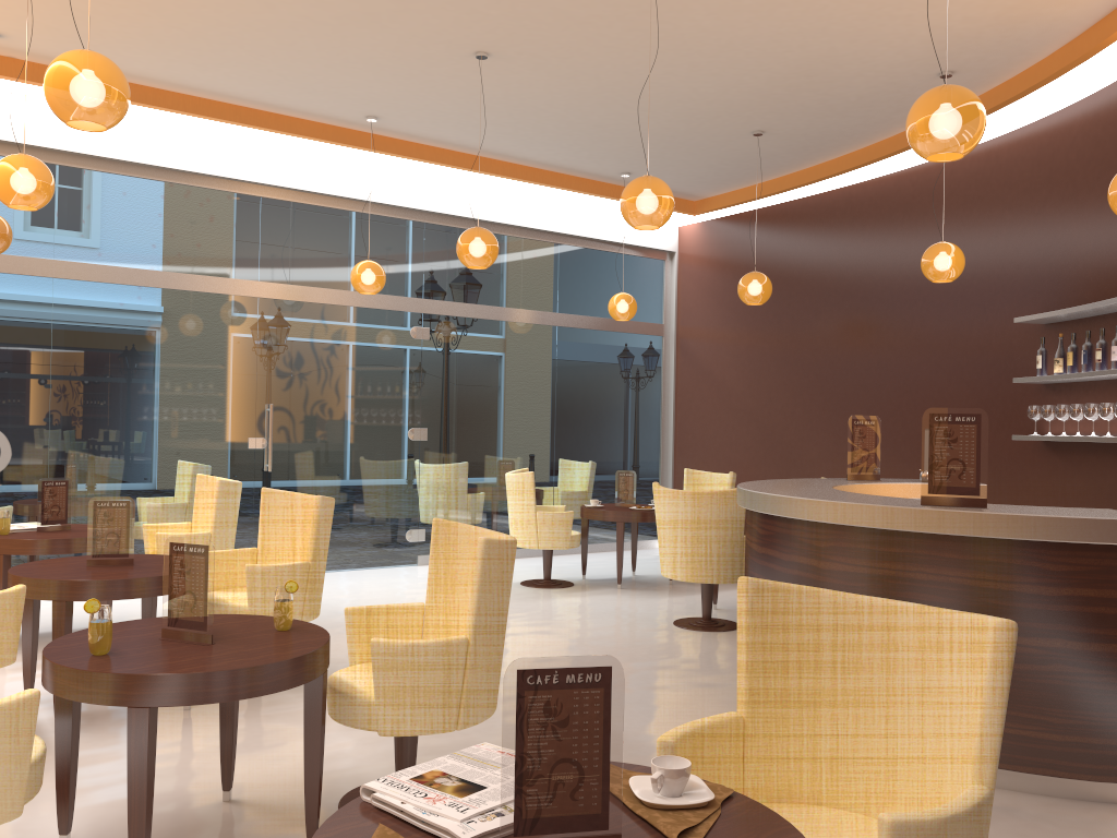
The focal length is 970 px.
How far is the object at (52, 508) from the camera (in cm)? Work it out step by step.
Edges: (54, 479), (53, 531)
Real size ≈ 32.7 cm
Size in the image = √((54 − 53)² + (531 − 479)²) = 52 px
Depth = focal length × real size / size in the image = 970 × 32.7 / 52 = 610.0 cm
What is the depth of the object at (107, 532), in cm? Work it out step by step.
Edges: (110, 497), (110, 559)
Real size ≈ 30.0 cm
Size in the image = 559 − 497 = 62 px
Depth = focal length × real size / size in the image = 970 × 30.0 / 62 = 469.4 cm
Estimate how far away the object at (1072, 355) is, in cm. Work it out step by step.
Edges: (1072, 333), (1072, 373)
Real size ≈ 27.3 cm
Size in the image = 373 − 333 = 40 px
Depth = focal length × real size / size in the image = 970 × 27.3 / 40 = 662.0 cm
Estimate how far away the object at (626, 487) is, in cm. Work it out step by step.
Edges: (626, 469), (625, 504)
Real size ≈ 32.0 cm
Size in the image = √((626 − 625)² + (504 − 469)²) = 35 px
Depth = focal length × real size / size in the image = 970 × 32.0 / 35 = 886.9 cm
